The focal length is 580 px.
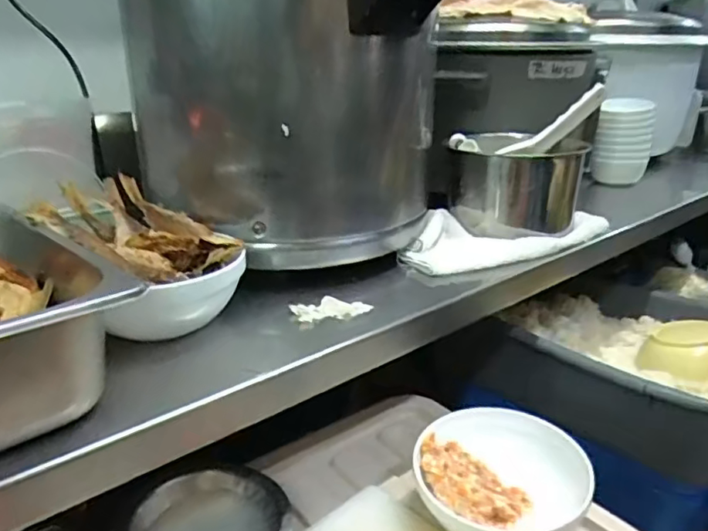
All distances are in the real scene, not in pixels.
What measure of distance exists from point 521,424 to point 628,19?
0.916 m

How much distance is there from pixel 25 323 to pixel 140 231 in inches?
9.63

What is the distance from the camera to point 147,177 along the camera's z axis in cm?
69.1

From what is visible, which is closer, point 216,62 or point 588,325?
point 216,62

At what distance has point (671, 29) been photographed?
116.2 cm

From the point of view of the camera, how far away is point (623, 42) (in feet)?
3.700

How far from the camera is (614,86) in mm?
1133

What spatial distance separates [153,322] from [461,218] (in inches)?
18.56

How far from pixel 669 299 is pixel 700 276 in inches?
8.35

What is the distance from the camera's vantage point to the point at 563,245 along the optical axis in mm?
756

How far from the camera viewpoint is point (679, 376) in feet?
2.682

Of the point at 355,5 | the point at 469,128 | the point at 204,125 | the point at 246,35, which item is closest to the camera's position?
the point at 355,5

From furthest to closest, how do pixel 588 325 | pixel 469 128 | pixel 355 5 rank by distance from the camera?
pixel 588 325
pixel 469 128
pixel 355 5

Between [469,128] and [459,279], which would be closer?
[459,279]

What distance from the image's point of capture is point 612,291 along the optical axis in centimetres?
110.4

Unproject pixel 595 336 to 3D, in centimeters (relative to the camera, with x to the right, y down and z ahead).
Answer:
(41.0, 12.1, 97.9)

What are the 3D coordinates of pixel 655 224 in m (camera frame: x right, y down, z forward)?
(0.482, -0.066, 0.922)

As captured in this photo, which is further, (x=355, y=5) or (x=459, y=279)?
(x=459, y=279)

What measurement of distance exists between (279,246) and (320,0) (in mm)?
252

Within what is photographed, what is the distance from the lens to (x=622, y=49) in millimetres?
1129

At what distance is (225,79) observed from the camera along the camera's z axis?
640 mm

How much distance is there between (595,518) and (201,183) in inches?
22.02

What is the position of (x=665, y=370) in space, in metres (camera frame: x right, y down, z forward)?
(0.450, 0.152, 0.834)
